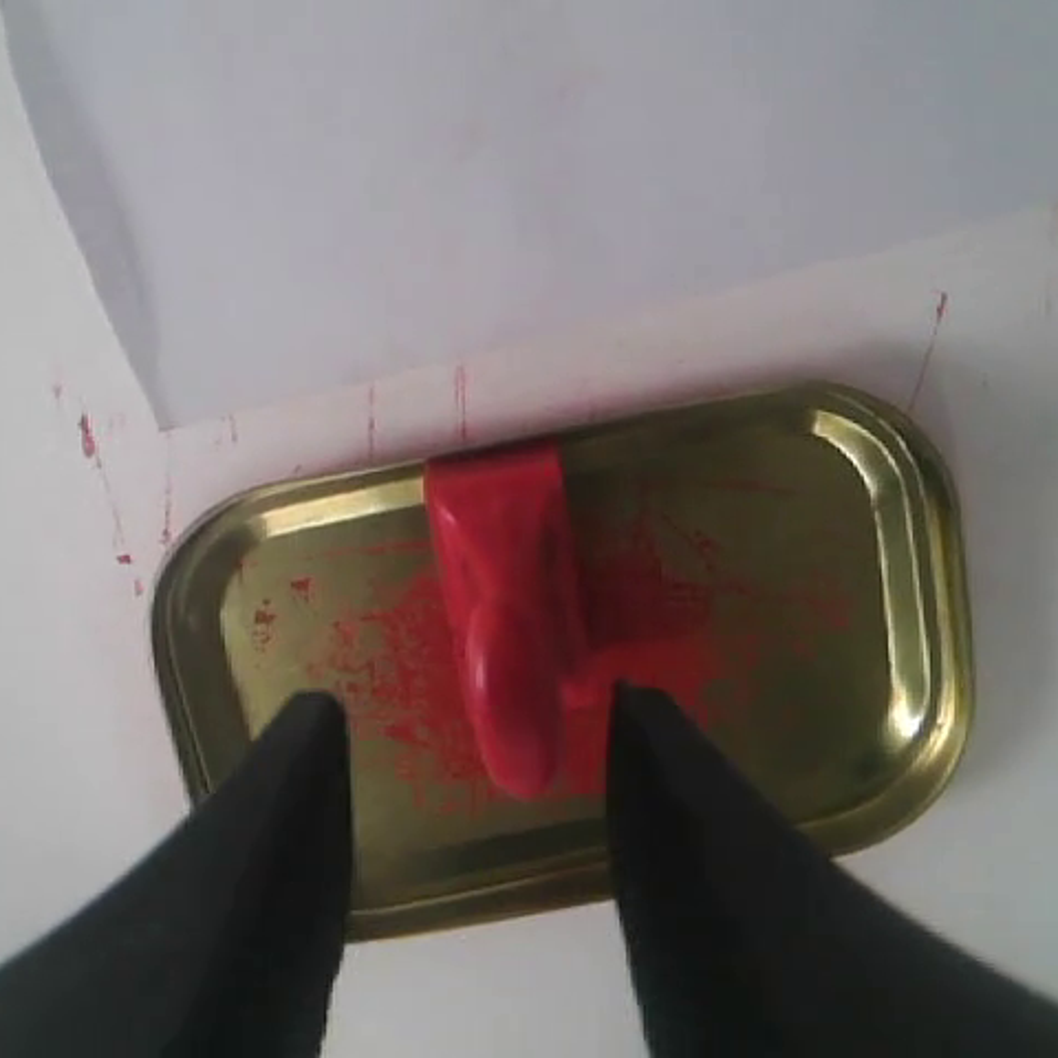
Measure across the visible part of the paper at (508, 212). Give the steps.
True size ≈ 14.7 cm
Opposite edges: (67, 212), (1001, 212)
Size in the image = 1001 - 67 = 934 px
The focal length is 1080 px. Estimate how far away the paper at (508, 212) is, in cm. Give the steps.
Depth = focal length × true size / size in the image = 1080 × 14.7 / 934 = 17.0 cm
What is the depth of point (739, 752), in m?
0.099
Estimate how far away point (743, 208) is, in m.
0.172
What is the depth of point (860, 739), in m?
0.191
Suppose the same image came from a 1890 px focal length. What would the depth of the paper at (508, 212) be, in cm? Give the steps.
Depth = focal length × true size / size in the image = 1890 × 14.7 / 934 = 29.7 cm
